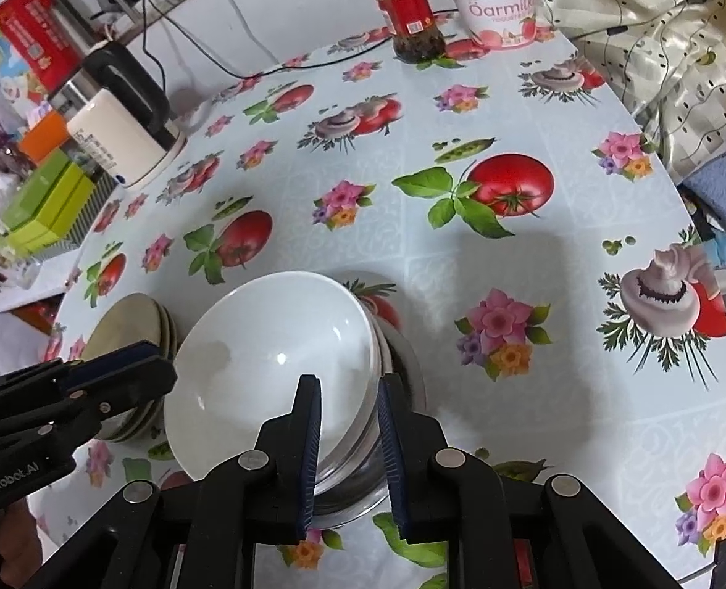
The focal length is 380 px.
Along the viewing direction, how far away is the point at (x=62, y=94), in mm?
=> 376 mm.
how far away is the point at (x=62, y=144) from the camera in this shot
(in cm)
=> 59.3 cm.
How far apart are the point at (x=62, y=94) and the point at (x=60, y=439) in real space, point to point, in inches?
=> 22.2 in.
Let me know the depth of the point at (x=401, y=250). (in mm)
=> 274 mm.
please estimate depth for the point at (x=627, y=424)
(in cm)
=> 16.0 cm.
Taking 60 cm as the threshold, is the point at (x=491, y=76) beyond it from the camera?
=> No.
